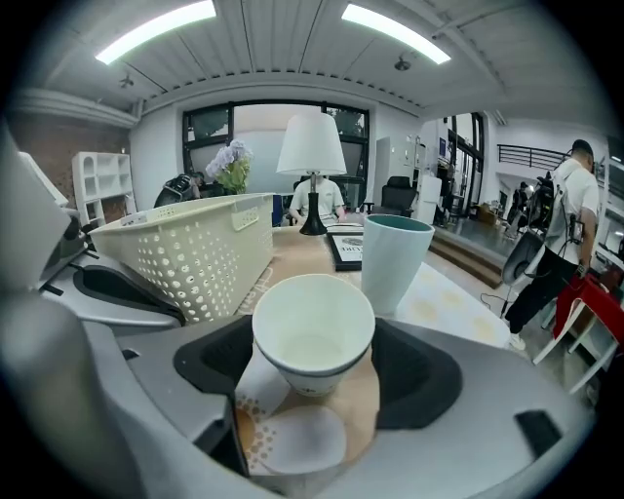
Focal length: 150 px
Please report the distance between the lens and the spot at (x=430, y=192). 230.1 cm
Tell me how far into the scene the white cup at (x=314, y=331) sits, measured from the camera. 9.5 cm
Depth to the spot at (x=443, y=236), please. 219.6 cm
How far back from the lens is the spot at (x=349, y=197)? 297.4 cm
